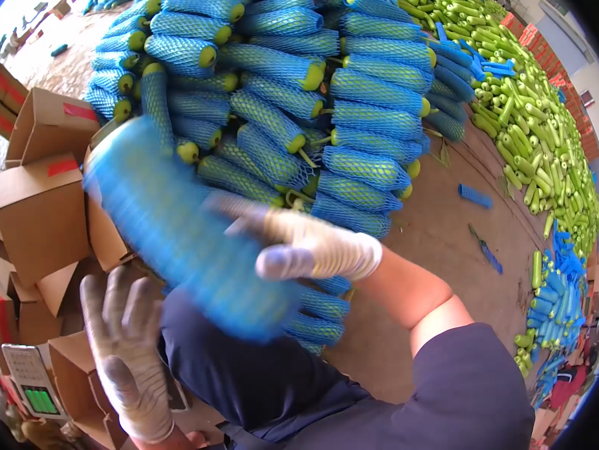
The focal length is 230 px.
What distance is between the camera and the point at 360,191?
548 millimetres

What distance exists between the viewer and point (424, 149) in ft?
1.691

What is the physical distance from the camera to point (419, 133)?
1.597 feet

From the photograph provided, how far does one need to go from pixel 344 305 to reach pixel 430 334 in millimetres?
378

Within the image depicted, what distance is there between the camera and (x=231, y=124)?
58.2 centimetres

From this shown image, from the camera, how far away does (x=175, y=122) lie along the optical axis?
0.511m

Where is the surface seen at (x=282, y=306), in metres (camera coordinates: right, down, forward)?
(-0.014, 0.070, 0.190)

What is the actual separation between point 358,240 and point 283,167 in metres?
0.345

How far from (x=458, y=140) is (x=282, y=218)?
3.182ft

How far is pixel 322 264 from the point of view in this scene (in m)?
0.195

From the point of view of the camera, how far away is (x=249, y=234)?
0.203m

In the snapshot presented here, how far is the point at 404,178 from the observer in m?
0.501

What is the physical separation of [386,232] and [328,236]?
438mm

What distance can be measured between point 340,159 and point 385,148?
0.115 m

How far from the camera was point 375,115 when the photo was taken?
0.481m

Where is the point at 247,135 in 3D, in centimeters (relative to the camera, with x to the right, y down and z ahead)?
(-13.0, -22.6, 53.8)

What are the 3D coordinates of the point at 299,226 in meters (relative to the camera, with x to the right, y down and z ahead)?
(0.000, 0.002, 0.204)

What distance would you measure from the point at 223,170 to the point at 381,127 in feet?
1.393
